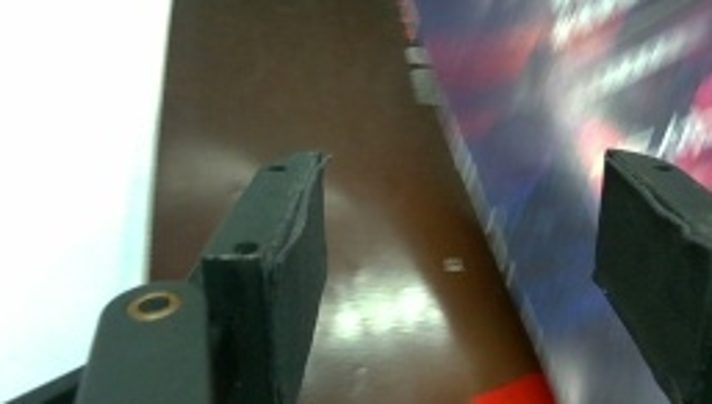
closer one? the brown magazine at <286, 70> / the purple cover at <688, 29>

purple cover

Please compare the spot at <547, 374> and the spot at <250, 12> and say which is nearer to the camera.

spot at <547, 374>

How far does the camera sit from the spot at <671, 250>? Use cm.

7.1

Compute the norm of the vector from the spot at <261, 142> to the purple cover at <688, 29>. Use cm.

9.8

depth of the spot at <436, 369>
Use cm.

12.7

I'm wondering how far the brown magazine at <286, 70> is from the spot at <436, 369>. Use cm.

8.7

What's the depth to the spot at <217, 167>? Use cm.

14.4

